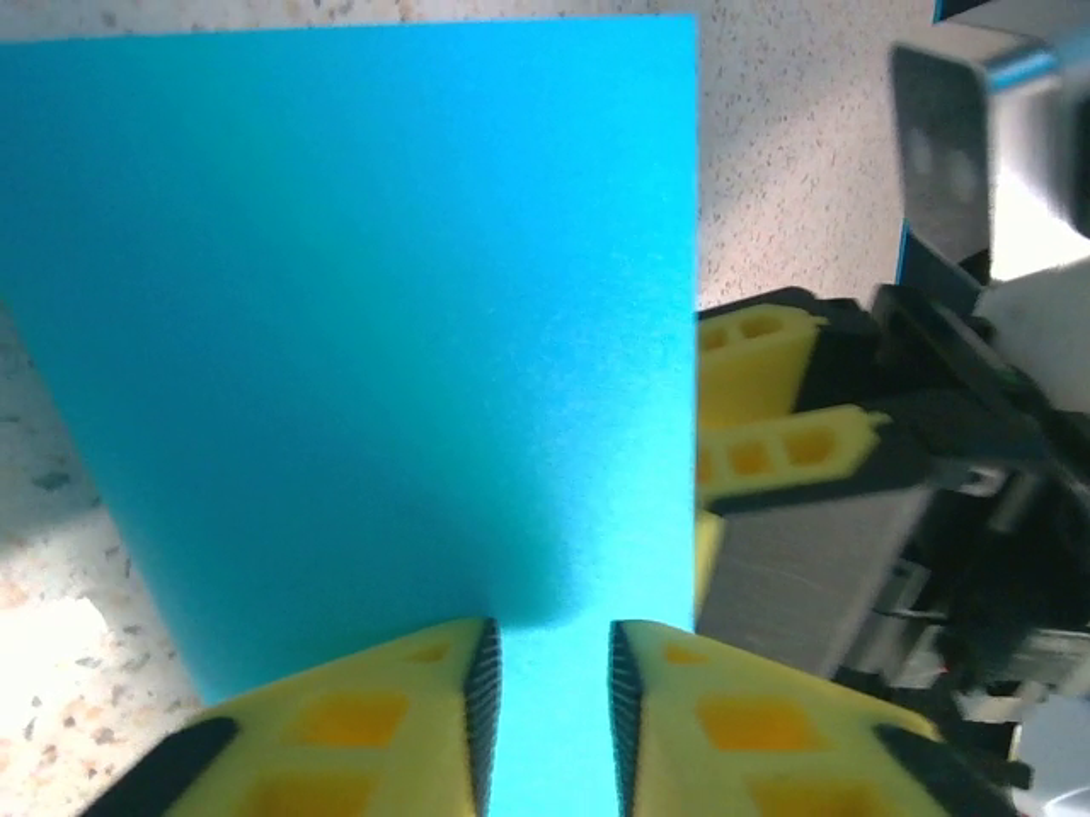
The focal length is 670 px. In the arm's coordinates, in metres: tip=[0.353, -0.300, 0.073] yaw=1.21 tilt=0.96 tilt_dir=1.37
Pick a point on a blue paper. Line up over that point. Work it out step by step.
Blue paper: at (346, 288)
Where the gripper would land: (553, 650)
Gap right in the image ≈ -0.016 m
Gap up in the image ≈ 0.052 m
Image right, in the arm's axes = (cos(yaw), sin(yaw)) = (cos(1.21), sin(1.21)) = (0.353, 0.936)
Image up, in the arm's axes = (-sin(yaw), cos(yaw)) = (-0.936, 0.353)
Move = gap right × image right + gap up × image up = -0.016 × (0.353, 0.936) + 0.052 × (-0.936, 0.353) = (-0.054, 0.003) m
New position = tip + move = (0.353, -0.300) + (-0.054, 0.003) = (0.299, -0.297) m
Length of the move = √((-0.054)² + 0.003²) = 0.054 m
Lined up to begin with (within 0.02 m)? 0.054 ≥ 0.02, so no
